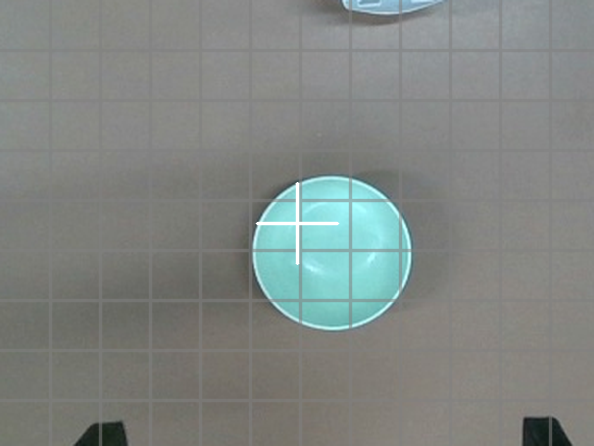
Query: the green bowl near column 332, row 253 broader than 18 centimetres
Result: no
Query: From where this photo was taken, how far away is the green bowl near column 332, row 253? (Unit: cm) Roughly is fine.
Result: roughly 61 centimetres
